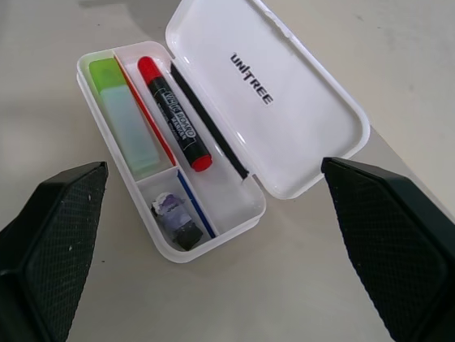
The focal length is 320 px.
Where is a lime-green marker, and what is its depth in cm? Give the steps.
Position in the image: (127, 124)
Endpoints: (109, 121), (138, 107)
Apparent span = √((138 − 109)² + (121 − 107)²) = 32 px
Physical span ≈ 2.7 cm
Depth = focal length × physical span ÷ apparent span = 320 × 2.7 ÷ 32 = 27.0 cm
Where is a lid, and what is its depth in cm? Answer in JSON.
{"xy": [285, 114], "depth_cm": 24.7}
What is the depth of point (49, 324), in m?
0.062
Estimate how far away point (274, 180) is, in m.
0.255
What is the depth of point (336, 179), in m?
0.095
